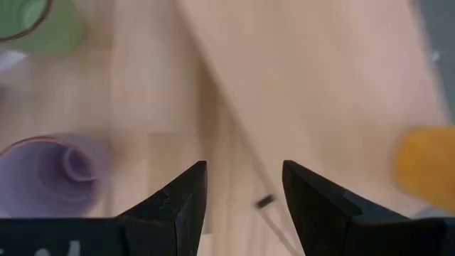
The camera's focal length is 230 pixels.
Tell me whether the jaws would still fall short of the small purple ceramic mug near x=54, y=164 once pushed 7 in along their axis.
Nope
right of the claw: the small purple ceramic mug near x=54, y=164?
Nope
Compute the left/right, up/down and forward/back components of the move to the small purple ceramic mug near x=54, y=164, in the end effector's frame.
Left 8.2 in; down 2.9 in; forward 5.3 in
